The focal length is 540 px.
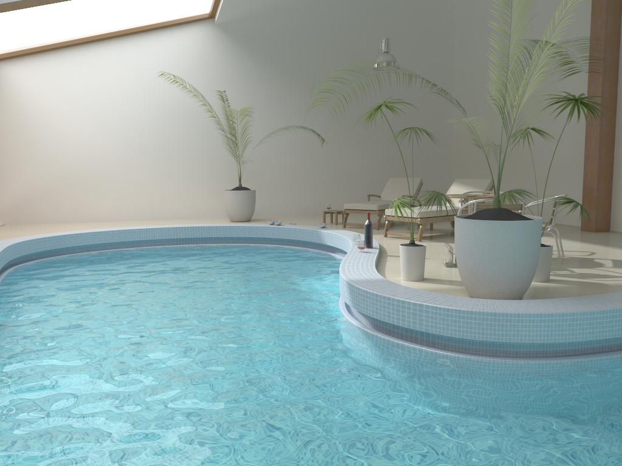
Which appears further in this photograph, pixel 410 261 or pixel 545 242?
pixel 545 242

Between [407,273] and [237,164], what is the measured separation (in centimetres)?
677

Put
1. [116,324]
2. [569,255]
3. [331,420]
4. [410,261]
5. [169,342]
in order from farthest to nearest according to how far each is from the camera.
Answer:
1. [569,255]
2. [410,261]
3. [116,324]
4. [169,342]
5. [331,420]

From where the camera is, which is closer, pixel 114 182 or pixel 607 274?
pixel 607 274

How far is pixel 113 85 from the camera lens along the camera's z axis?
11.1m

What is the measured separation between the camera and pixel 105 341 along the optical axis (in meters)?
4.11

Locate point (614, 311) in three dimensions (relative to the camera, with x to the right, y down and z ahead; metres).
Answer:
(2.05, 0.53, 3.64)

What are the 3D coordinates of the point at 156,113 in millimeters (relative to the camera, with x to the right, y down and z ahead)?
(-3256, -2527, 11345)

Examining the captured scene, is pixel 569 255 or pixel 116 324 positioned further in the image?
pixel 569 255

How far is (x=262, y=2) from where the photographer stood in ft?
35.1

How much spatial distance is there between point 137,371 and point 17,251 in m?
4.98

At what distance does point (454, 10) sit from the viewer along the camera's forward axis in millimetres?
12841

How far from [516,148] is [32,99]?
9.72 meters

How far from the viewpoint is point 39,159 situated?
1086cm

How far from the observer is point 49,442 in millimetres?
2586

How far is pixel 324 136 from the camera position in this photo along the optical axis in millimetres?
12348

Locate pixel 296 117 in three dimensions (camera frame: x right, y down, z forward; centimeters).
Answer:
(-34, -261, 1213)

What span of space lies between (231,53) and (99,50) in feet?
8.75

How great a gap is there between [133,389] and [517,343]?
8.27 feet

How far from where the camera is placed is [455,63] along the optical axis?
1296cm

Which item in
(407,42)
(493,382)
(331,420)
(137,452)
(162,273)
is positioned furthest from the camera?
(407,42)

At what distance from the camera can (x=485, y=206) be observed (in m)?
5.42

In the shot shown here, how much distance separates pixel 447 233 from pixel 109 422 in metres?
6.72
